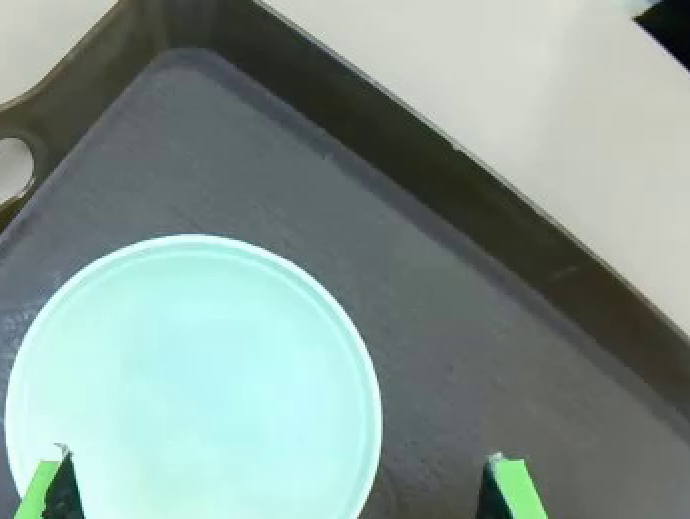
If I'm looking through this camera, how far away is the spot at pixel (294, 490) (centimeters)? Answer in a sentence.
The spot at pixel (294, 490) appears at a camera distance of 21.2 centimeters.
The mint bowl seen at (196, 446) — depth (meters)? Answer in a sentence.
Along the camera's viewing axis, the mint bowl seen at (196, 446) is 0.212 meters out.
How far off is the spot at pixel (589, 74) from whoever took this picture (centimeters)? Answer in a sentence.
The depth of the spot at pixel (589, 74) is 33.5 centimeters.
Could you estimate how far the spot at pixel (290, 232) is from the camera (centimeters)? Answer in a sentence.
The range from the camera to the spot at pixel (290, 232) is 27.6 centimeters.
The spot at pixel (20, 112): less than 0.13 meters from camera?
no
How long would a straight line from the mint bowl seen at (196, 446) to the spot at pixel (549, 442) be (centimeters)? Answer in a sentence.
In the real scene, the mint bowl seen at (196, 446) and the spot at pixel (549, 442) are separated by 15.1 centimeters, point to point.
